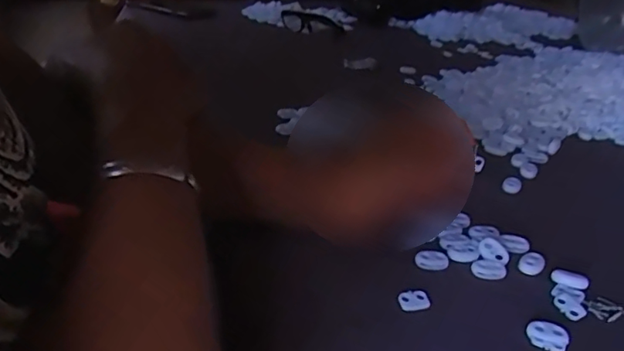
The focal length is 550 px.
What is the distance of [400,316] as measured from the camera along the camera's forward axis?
33.1 cm

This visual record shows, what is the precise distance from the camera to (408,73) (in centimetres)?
78.5

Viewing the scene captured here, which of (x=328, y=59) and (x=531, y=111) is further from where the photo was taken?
(x=328, y=59)

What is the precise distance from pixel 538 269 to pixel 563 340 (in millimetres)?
74

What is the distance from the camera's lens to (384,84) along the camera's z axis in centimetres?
77.2

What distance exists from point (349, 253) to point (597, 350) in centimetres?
15.6

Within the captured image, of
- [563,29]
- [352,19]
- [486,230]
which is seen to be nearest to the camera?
[486,230]

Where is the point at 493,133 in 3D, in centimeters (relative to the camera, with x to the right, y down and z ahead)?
(19.8, -4.6, 59.8)

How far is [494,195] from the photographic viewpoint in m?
0.485

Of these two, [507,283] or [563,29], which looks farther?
[563,29]

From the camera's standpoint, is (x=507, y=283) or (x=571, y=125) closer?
(x=507, y=283)

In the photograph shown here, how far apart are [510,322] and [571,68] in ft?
1.654

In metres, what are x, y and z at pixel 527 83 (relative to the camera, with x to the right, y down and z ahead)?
(0.266, -0.114, 0.679)

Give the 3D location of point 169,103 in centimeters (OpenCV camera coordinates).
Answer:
(-27.4, -13.9, 105.3)

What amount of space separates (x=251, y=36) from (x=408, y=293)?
0.703m

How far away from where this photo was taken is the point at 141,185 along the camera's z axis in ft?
0.845

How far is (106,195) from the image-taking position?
25.4 centimetres

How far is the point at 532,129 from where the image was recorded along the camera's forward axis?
61.3cm

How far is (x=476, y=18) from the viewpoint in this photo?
107.4 centimetres

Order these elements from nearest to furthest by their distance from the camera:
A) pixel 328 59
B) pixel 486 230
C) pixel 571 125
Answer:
1. pixel 486 230
2. pixel 571 125
3. pixel 328 59

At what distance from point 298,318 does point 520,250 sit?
6.83 inches

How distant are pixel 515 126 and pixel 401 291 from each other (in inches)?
12.90

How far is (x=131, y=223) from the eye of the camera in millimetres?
254
